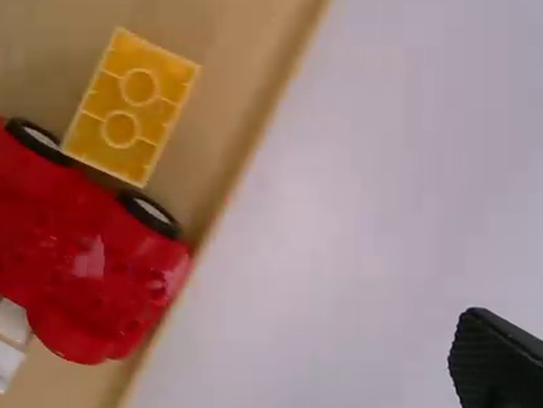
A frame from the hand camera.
**Tell me the actual length of the small yellow brick at (130, 108). Reply in plain English.**
Probably 4.7 centimeters.

**Find the true width of the small yellow brick at (130, 108). Reply in plain English.**
Somewhere near 3.2 centimeters.

**Distance of the small yellow brick at (130, 108) relative to the red vehicle at (42, 243)? Reply in plain English.**
Best guess: 5.6 centimeters.

